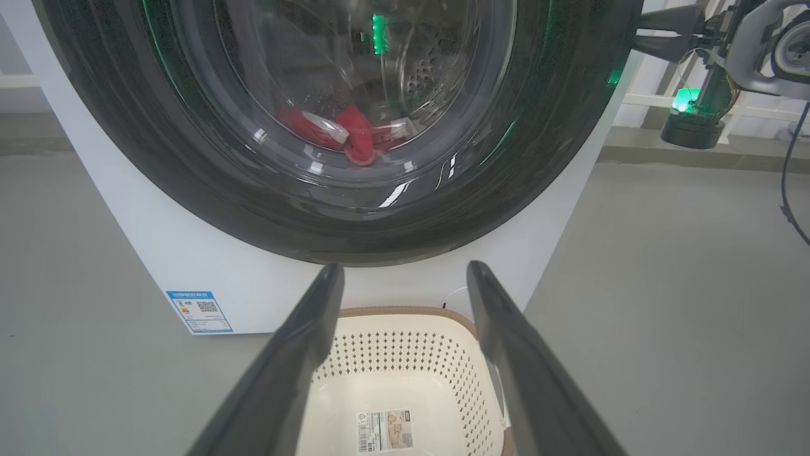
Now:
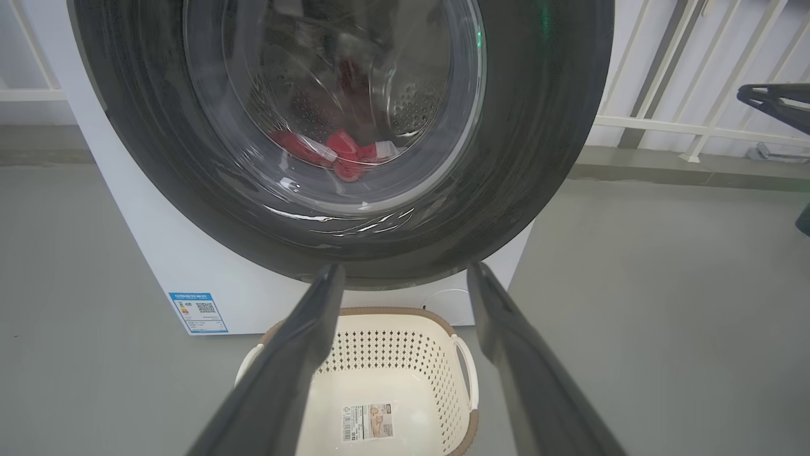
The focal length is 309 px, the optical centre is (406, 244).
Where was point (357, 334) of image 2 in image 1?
[372, 335]
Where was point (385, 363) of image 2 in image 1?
[402, 366]
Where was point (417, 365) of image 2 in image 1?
[438, 367]
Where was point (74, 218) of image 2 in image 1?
[74, 210]
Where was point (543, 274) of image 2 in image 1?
[569, 265]
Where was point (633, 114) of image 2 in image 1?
[659, 91]
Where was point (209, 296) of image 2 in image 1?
[210, 295]
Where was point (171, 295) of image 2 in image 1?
[169, 294]
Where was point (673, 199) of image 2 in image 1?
[702, 184]
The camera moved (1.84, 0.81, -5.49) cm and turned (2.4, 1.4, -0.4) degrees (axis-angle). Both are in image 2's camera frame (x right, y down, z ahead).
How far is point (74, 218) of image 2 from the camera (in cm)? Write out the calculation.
Match in image 1: (74, 210)
Lens distortion: too large to triangulate
Depth ≈ 89.5 cm
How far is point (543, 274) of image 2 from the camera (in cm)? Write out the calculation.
Match in image 1: (569, 265)
Lens distortion: small
With the camera's turn undone = (569, 265) rotated by (-2.4, -1.4, 0.4) degrees = (560, 279)
Disparity in x = 560 − 543 = 17 px
Pixels from centre = 560 − 406 = 154 px
Depth = (focal length × move right − pixels from centre × move ahead) ÷ disparity = (309 × 1.84 − 154 × (-5.49)) ÷ 17 = (568.56 − (-845.46)) ÷ 17 = 1414.02 ÷ 17 = 83.2 cm
